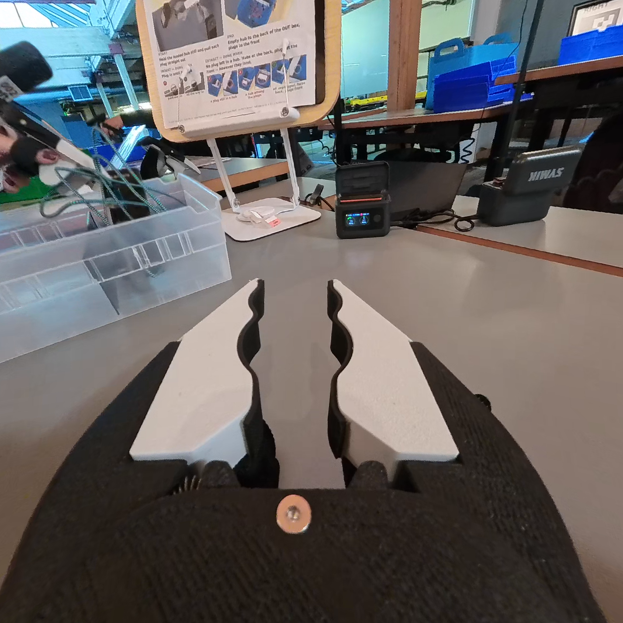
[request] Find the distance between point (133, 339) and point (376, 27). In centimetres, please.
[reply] 521.2
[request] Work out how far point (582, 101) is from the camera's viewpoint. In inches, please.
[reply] 46.1
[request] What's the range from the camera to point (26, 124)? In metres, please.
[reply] 0.332
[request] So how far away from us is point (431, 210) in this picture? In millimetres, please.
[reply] 506
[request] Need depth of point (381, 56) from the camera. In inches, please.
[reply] 154.1
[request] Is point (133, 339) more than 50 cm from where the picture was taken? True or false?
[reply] false
